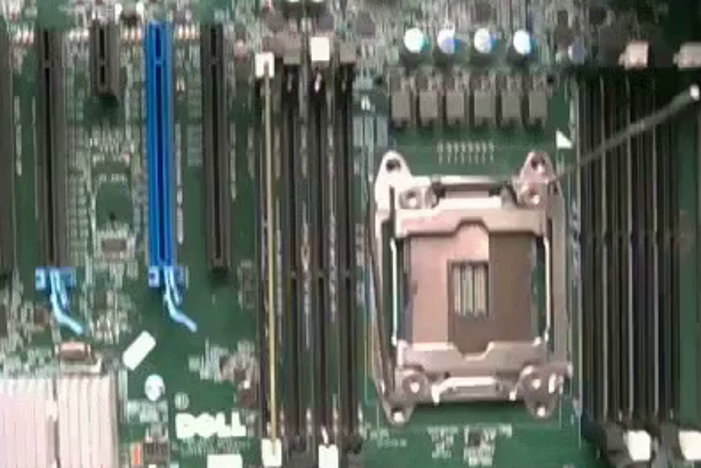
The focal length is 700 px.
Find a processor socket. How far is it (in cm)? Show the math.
Location: (471, 300)
Endpoints: (466, 177), (474, 402)
Apparent size = √((474 - 466)² + (402 - 177)²) = 225 px
Actual size ≈ 8.5 cm
Depth = focal length · actual size / apparent size = 700 · 8.5 / 225 = 26.4 cm
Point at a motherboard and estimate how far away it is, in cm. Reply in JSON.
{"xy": [294, 229], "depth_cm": 26.2}
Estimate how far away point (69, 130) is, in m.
0.263
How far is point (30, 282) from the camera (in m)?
0.263
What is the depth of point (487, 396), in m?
0.262
